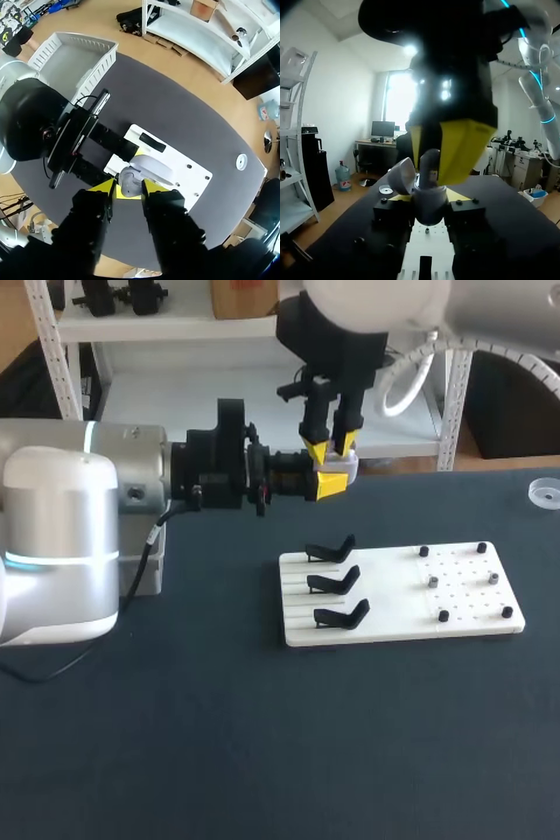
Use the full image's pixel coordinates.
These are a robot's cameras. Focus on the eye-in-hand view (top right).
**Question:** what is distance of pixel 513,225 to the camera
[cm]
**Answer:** about 21.4 centimeters

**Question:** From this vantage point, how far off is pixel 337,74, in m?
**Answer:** about 1.469 meters

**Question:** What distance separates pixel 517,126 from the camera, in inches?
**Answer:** about 87.6 inches

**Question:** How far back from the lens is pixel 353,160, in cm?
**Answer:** about 229.5 centimeters

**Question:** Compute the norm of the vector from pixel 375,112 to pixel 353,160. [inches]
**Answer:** about 51.0 inches

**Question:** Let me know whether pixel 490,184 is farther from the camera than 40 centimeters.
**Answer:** yep

